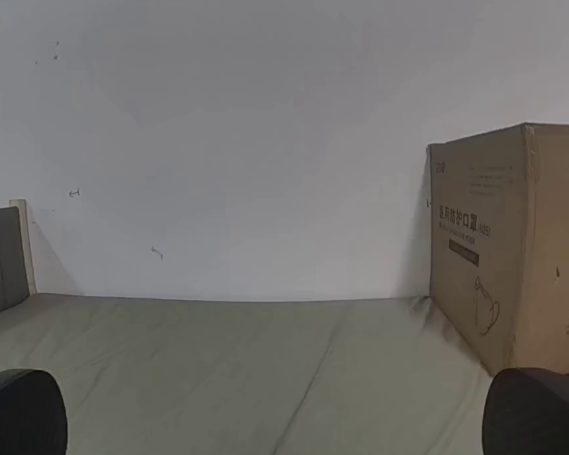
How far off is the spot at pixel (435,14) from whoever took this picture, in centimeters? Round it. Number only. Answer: 109
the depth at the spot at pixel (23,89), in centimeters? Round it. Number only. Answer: 123
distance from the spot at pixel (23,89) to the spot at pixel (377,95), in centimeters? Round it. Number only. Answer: 139
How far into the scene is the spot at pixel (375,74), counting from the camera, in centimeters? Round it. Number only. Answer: 114
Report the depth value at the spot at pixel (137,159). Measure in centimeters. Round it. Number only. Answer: 124
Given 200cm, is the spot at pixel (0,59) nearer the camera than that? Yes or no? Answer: Yes.
